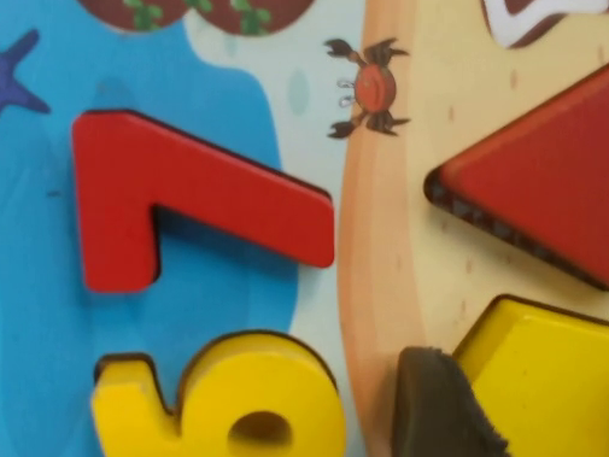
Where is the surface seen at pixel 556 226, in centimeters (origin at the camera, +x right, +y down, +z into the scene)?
(3.8, 0.0, 11.2)

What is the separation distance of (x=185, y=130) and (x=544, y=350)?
6.4cm

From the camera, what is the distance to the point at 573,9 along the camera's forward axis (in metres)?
0.113

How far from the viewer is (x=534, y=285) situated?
12.0 centimetres

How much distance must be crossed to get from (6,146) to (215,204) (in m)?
0.033

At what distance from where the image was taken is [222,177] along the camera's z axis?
0.107 m

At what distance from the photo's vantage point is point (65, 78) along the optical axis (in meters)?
0.108

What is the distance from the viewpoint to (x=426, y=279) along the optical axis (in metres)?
0.118

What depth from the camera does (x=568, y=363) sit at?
0.114m

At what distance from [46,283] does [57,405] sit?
20mm

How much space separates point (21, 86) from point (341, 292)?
5.8cm

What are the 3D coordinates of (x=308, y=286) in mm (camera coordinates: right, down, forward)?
(1, 9, 116)

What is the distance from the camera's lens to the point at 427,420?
94 mm

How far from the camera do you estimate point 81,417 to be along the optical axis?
0.117m

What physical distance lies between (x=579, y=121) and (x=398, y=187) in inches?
1.08

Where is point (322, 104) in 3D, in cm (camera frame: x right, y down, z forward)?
(0.3, -1.9, 11.1)

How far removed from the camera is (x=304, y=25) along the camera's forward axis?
0.109 meters
